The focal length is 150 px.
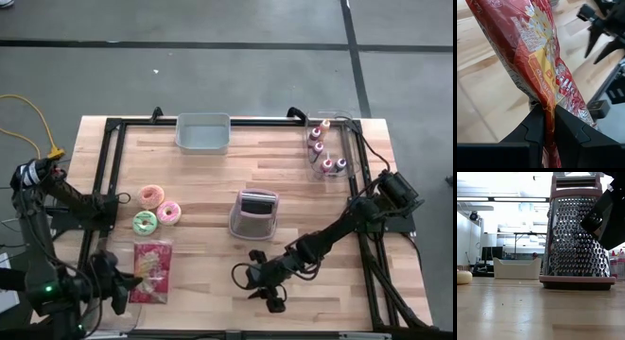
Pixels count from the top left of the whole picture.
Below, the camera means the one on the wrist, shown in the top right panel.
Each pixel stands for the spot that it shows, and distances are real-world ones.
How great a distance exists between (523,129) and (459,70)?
241mm

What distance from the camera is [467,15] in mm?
294

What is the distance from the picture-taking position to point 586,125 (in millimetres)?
72

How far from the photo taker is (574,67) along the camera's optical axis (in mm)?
474

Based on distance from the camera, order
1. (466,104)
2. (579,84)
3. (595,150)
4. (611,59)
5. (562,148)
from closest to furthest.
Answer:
(595,150)
(562,148)
(466,104)
(579,84)
(611,59)

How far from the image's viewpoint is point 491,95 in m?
0.29

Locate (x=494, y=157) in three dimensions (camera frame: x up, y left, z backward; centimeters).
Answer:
(-1.7, 1.1, -3.4)

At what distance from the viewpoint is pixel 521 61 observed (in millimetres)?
90

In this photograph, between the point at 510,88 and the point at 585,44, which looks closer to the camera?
the point at 510,88

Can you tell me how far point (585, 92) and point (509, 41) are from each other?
16.66 inches

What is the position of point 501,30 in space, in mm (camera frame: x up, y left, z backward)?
(31, 22, -85)

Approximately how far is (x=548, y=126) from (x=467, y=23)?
0.29 meters

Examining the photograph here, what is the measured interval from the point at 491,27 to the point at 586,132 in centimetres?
7.3

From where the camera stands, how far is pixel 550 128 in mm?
89

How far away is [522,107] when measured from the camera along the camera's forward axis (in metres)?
0.33

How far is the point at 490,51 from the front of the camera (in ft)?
1.01

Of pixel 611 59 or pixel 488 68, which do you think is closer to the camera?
pixel 488 68

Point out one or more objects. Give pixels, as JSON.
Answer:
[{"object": "bag", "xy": [536, 55]}]
